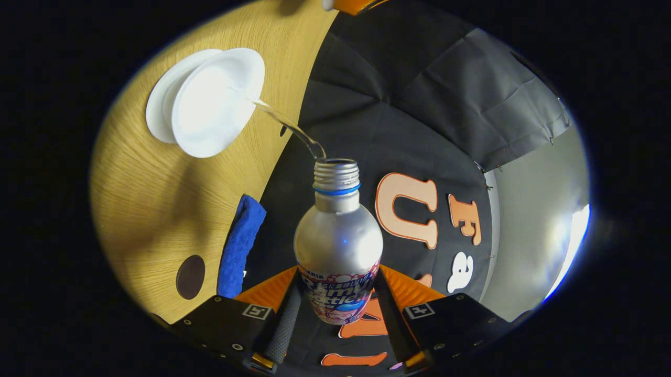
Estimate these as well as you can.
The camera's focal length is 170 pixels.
The depth offset of the point at (457, 218) relative to the point at (275, 158) is 5.7 inches.
Of the point at (201, 228) and the point at (295, 116), the more distant from the viewpoint is the point at (295, 116).
The real-world distance between the point at (397, 176) and the point at (348, 93) is approximately 21.8 inches.
Seen from the camera, the point at (348, 93) lies at a depth of 28.7 inches.
In camera coordinates, the point at (397, 176) has a depth of 23.3 inches.
